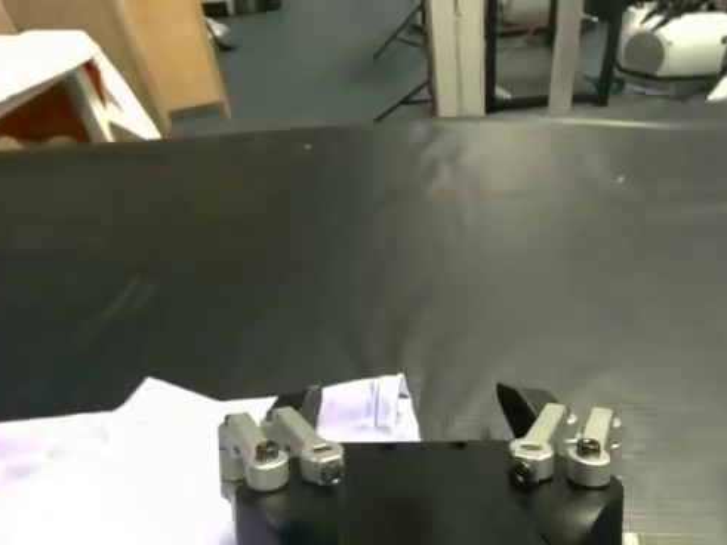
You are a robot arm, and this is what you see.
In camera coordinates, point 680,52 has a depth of 215.5 cm.
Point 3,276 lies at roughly 39.6 cm from the camera.
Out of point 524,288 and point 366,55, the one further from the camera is point 366,55.
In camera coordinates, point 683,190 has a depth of 35.3 cm.
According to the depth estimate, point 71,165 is 53.7 cm from the camera.
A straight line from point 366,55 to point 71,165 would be 300.0 cm long.
